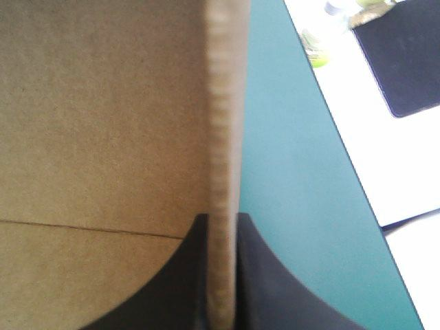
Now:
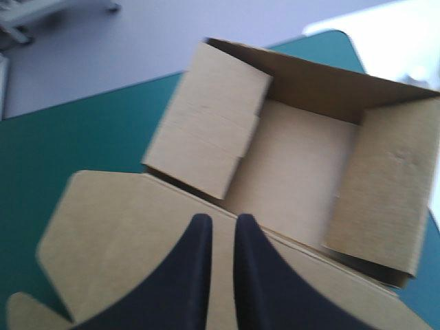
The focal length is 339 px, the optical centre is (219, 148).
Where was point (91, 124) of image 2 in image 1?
out of view
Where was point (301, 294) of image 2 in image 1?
on the gripper
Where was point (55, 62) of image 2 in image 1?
out of view
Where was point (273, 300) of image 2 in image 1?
on the gripper
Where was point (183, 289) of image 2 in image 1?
on the gripper
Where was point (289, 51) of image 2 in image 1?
out of view
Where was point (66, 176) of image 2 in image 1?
out of view
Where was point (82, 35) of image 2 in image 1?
out of view
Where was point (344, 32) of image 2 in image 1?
out of view
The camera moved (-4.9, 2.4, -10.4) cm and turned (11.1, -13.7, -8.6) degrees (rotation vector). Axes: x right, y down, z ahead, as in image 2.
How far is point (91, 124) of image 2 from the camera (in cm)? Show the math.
Match in image 1: out of view, so can't triangulate
Depth by eye ≈ 58.4 cm
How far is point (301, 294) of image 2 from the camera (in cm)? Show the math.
Match in image 1: it moves with the camera, so can't triangulate
Depth by eye ≈ 7.2 cm
